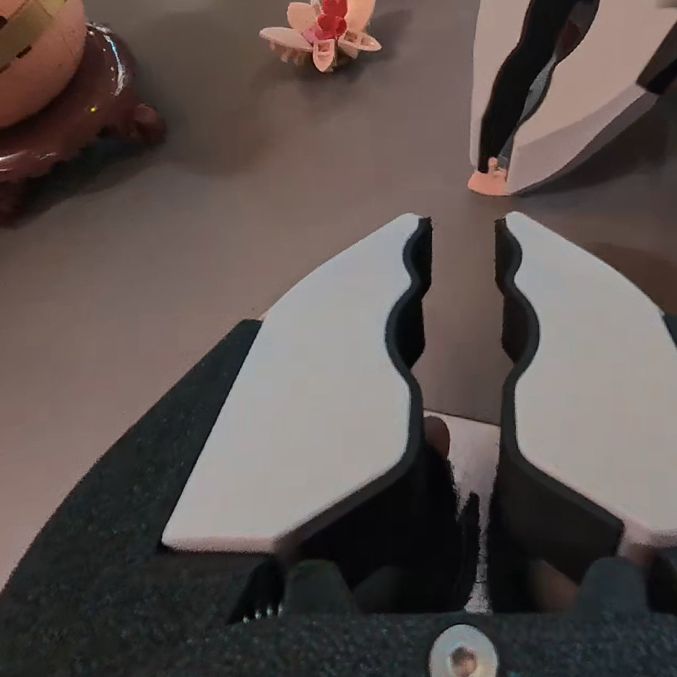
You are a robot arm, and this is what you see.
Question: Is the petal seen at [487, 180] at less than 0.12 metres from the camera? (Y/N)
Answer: N

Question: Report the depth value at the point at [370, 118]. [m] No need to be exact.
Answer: 0.21 metres

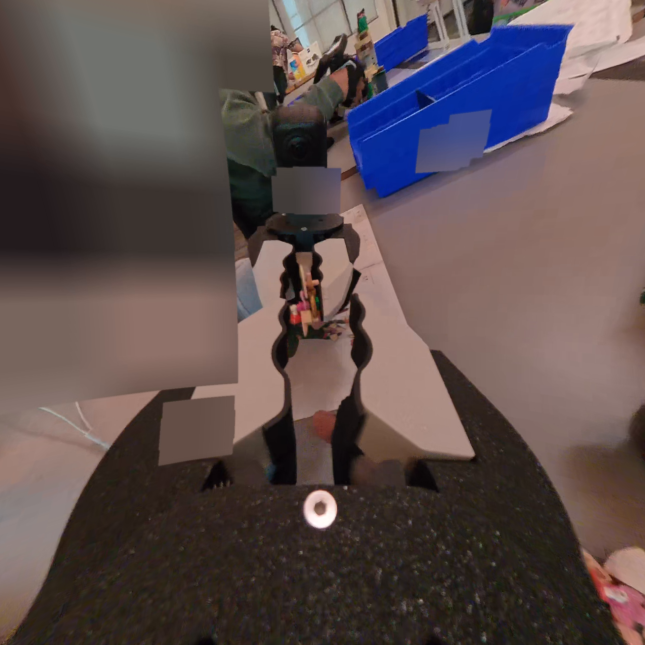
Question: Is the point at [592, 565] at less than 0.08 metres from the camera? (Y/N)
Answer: N

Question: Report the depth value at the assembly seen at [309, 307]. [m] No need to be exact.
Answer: 0.17 metres

